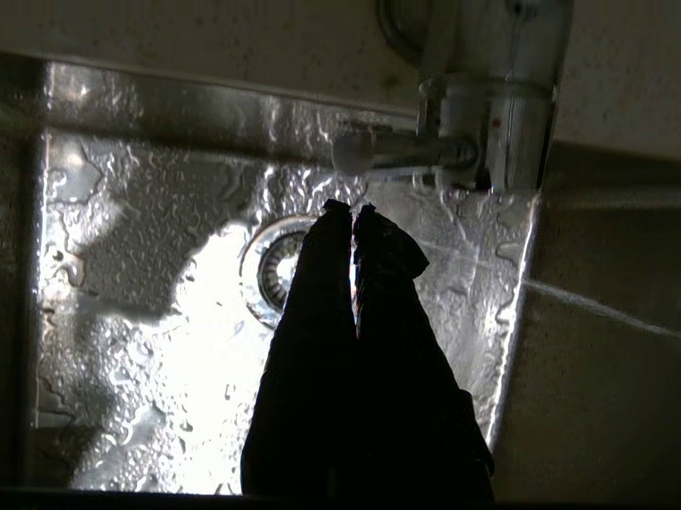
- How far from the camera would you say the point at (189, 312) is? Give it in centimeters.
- 43 cm.
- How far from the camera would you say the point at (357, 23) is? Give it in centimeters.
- 22 cm.
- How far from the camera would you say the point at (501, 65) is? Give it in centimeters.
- 16 cm.
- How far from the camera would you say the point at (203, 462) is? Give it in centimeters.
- 45 cm.
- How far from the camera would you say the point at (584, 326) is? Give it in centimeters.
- 41 cm.
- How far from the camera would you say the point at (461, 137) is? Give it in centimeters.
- 17 cm.
